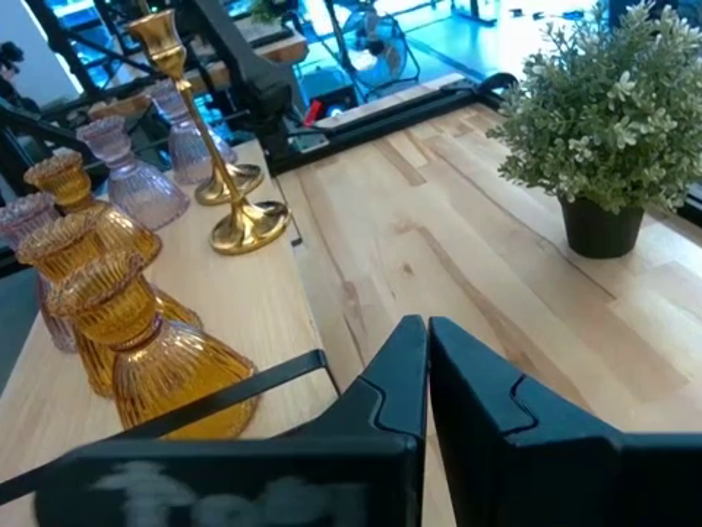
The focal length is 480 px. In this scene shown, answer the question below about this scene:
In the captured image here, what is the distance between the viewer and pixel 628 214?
40.9cm

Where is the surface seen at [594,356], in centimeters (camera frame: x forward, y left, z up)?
(37.1, -19.9, -7.6)

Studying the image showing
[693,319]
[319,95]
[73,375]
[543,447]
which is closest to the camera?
[543,447]

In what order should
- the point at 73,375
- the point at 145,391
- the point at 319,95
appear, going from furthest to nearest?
the point at 319,95, the point at 73,375, the point at 145,391

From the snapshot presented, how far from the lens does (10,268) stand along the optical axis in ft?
2.964

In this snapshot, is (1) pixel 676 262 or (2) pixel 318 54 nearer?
(1) pixel 676 262

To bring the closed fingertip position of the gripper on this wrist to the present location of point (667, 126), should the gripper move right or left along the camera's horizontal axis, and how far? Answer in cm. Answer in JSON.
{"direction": "right", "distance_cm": 20.6}

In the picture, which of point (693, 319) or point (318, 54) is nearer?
point (693, 319)

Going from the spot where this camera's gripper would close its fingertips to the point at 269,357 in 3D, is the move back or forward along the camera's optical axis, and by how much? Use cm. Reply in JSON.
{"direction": "forward", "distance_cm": 15.8}

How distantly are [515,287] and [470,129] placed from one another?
1.285 feet

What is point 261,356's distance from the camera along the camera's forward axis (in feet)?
0.882

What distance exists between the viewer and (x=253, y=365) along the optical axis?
10.26 inches

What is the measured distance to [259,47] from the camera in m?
1.656

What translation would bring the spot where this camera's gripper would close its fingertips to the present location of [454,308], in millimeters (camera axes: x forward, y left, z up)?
(353, -83, -26)

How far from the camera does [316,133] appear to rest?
2.782 ft

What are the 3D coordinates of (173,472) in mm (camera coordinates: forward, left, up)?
(34, 12, -15)

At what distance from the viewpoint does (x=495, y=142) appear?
2.302ft

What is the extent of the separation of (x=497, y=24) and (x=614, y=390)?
4.475 m

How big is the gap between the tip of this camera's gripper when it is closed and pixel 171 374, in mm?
155

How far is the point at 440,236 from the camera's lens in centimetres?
55.9

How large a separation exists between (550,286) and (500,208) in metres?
0.152

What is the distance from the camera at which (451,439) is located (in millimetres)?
83

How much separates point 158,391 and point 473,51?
3.921 metres

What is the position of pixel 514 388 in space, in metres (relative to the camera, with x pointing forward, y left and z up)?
(0.069, -0.025, -0.019)

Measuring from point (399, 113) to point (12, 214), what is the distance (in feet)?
2.228

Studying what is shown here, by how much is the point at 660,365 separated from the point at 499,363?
35.0 cm

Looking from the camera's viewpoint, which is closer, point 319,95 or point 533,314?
point 533,314
